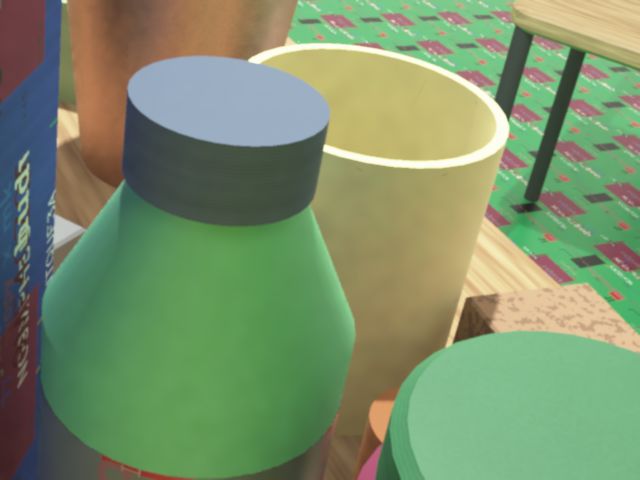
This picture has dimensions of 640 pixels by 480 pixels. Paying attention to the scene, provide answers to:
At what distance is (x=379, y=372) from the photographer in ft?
0.897

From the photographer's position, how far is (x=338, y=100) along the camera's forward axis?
11.94 inches

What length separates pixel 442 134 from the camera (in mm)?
297

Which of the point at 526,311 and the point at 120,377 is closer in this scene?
the point at 120,377

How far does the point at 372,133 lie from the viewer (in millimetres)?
309

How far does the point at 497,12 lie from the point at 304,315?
2.771 m

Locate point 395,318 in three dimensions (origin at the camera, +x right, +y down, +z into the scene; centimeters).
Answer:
(1.9, 2.0, 26.4)

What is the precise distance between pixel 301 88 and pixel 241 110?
14 millimetres

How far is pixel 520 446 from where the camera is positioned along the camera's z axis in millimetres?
137

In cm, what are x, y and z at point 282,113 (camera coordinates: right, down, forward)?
(-0.5, -1.9, 15.0)

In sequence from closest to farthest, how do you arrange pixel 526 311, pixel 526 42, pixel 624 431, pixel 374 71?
pixel 624 431 < pixel 526 311 < pixel 374 71 < pixel 526 42

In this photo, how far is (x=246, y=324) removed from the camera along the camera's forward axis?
15.1 centimetres

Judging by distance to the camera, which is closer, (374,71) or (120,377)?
(120,377)

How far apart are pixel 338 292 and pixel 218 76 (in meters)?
0.040

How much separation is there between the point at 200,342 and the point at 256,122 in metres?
0.033

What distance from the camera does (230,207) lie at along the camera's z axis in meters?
0.145

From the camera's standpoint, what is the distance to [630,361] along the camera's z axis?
0.158 metres

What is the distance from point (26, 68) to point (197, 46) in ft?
0.571

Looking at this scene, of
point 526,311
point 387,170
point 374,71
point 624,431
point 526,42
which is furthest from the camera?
point 526,42

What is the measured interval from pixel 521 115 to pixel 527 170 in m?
0.264

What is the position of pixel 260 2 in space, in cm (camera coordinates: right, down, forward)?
(-1.9, -7.7, 33.3)

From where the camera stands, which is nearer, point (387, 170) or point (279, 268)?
point (279, 268)

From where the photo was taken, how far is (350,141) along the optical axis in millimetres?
311
